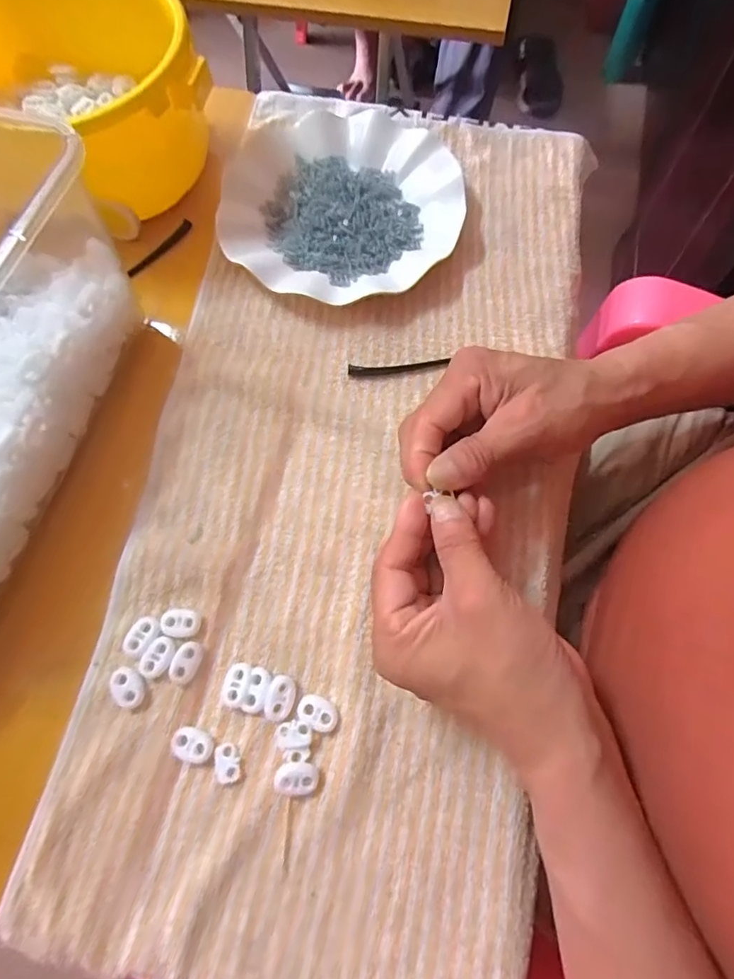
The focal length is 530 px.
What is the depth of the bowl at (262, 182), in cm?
41.3
